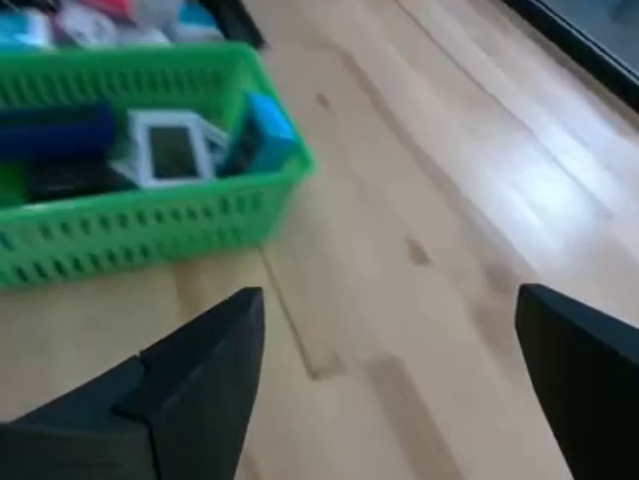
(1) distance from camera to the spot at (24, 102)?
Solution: 27.1 centimetres
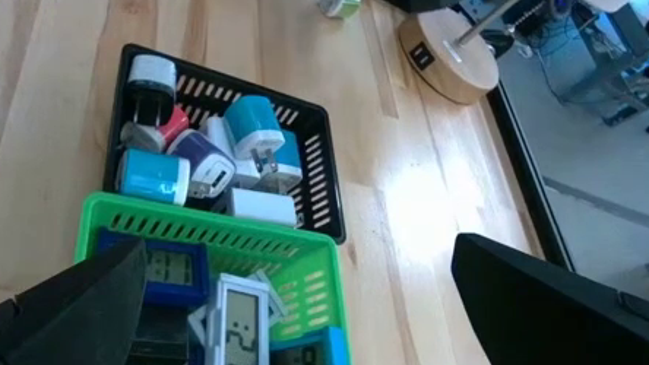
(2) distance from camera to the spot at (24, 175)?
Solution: 26.0 centimetres
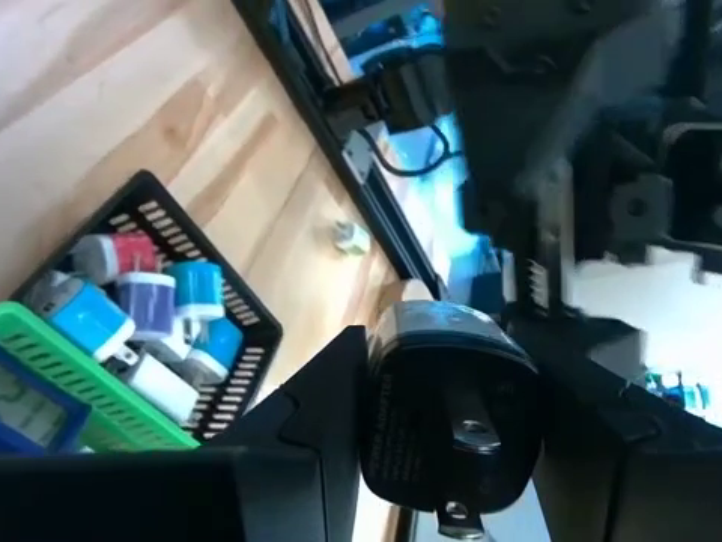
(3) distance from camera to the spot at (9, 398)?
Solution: 23.7 centimetres
